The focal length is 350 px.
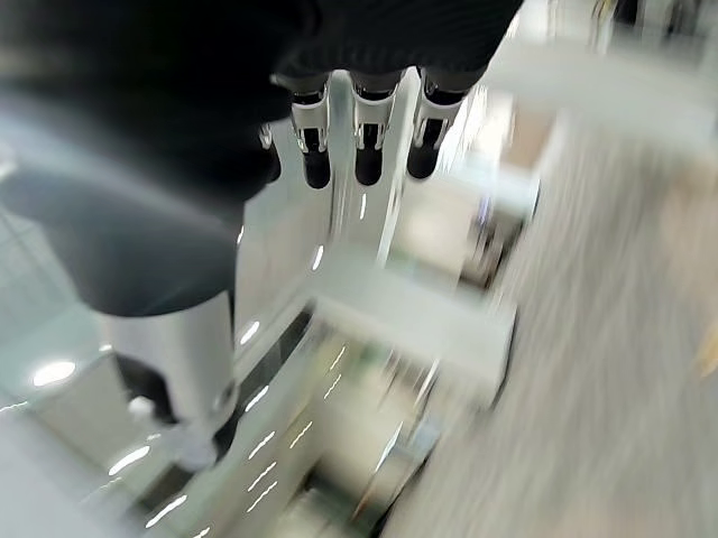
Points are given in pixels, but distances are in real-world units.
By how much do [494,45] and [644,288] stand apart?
151.8 centimetres

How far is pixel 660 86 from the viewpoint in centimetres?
104.4

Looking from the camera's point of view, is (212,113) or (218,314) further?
(218,314)

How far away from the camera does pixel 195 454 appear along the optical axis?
8.8 centimetres

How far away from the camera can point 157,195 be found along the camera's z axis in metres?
0.049

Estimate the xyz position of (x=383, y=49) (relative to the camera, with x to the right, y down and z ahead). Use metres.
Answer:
(0.008, -0.043, 0.065)

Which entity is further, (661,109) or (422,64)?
(661,109)

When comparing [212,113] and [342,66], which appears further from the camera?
[342,66]

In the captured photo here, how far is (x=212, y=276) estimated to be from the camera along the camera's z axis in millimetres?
61

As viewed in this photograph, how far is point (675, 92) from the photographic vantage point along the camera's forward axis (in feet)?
3.356

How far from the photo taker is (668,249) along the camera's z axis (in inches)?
44.30

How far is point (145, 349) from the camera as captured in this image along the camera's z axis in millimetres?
66

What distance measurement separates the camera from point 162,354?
6.7cm

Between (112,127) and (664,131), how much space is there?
1.519m

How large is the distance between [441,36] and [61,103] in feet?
0.202

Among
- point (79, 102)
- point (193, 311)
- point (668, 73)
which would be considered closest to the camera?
point (79, 102)

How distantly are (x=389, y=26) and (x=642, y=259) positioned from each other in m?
1.544

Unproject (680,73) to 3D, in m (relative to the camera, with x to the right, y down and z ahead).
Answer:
(0.990, -0.619, 1.015)

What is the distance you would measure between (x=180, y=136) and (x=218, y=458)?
0.083 metres

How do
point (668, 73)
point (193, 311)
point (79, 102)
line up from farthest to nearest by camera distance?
1. point (668, 73)
2. point (193, 311)
3. point (79, 102)

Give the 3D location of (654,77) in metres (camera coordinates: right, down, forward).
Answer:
(0.938, -0.621, 1.049)

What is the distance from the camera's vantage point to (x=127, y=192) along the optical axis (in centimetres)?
4.8
